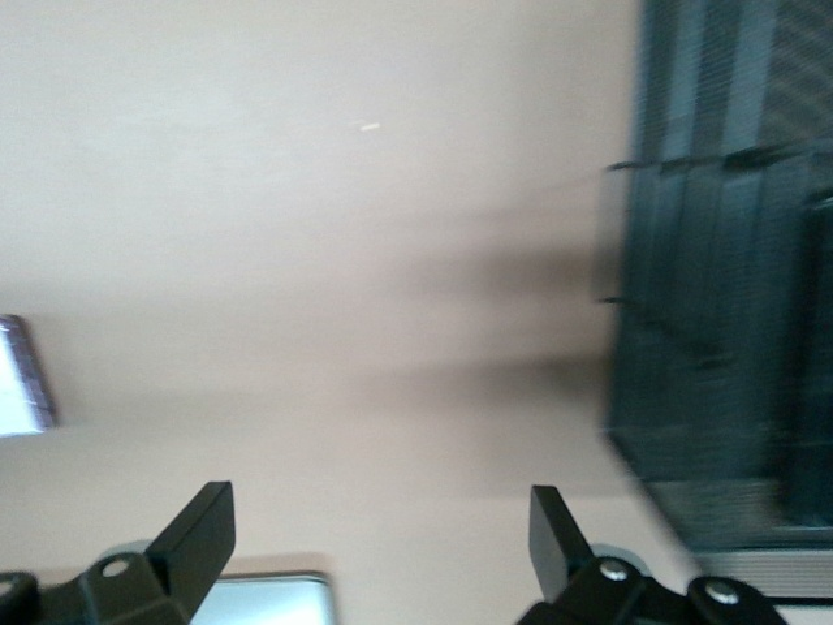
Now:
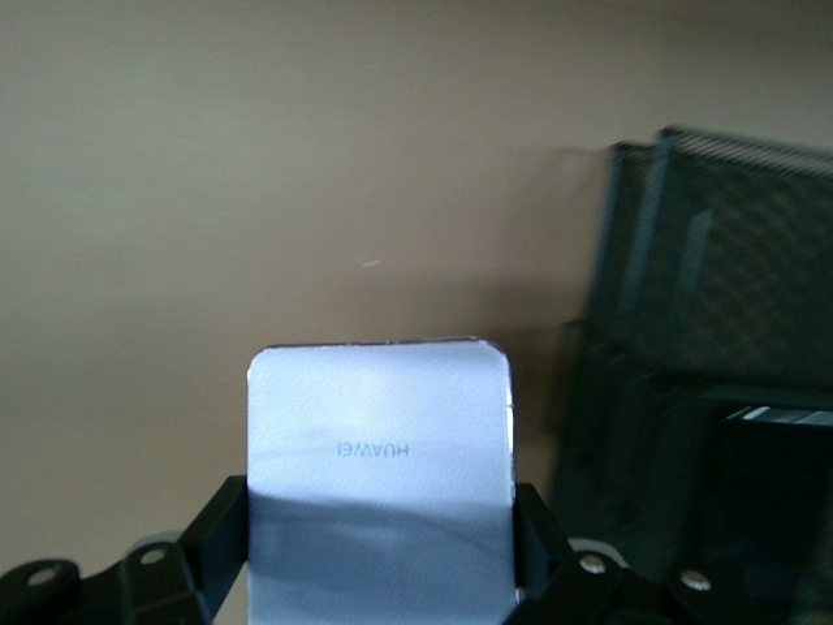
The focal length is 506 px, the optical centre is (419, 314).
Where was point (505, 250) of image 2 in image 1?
[522, 89]
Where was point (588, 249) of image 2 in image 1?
[624, 72]
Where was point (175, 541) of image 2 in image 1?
on the gripper
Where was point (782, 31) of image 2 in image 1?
out of view
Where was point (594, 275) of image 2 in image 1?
[634, 103]
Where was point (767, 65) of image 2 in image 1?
out of view
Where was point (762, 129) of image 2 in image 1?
out of view
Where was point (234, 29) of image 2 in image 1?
out of view
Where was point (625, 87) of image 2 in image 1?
out of view
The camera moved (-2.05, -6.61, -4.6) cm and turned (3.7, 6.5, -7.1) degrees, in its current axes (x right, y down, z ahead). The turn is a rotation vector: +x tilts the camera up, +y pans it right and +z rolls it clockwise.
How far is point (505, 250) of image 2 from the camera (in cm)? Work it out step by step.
In image 1: (522, 89)
Lens distortion: small
With the camera's turn undone = (522, 89) rotated by (-3.7, -6.5, 7.1) degrees = (485, 141)
Disparity in y = 141 − 250 = -109 px
Pixels from centre = 141 − 314 = -173 px
Depth = (focal length × move down − pixels from centre × move ahead) / disparity = (506 × (-6.61) − (-173) × (-4.6)) / (-109) = (-3344.66 − 795.8) / (-109) = -4140.46 / (-109) = 38.0 cm
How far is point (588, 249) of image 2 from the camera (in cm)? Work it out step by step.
In image 1: (624, 72)
Lens distortion: small
With the camera's turn undone = (624, 72) rotated by (-3.7, -6.5, 7.1) degrees = (580, 141)
Disparity in y = 141 − 249 = -108 px
Pixels from centre = 141 − 314 = -173 px
Depth = (focal length × move down − pixels from centre × move ahead) / disparity = (506 × (-6.61) − (-173) × (-4.6)) / (-108) = (-3344.66 − 795.8) / (-108) = -4140.46 / (-108) = 38.3 cm
